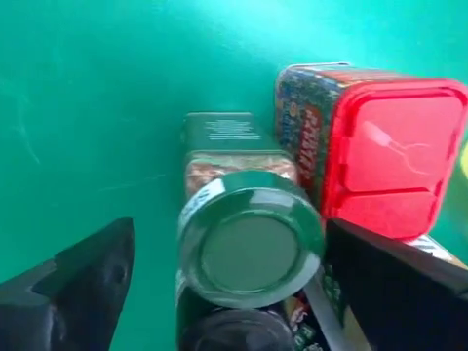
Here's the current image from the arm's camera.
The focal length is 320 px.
Straight-line distance, gripper fingertips to the green-lidded jar at column 250, row 238? [centimetres] Return JSON.
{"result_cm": 1.5}
